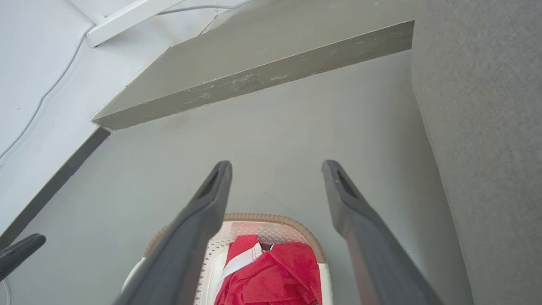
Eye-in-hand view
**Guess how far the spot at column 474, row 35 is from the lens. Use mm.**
about 163 mm

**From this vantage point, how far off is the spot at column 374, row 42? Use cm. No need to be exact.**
about 47 cm

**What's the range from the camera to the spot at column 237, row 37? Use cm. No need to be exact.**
about 64 cm

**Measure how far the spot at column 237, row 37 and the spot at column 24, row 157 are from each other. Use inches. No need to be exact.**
about 30 in

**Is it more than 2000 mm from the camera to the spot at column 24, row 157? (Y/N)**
N

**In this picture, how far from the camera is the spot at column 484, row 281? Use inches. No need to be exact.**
about 7 in

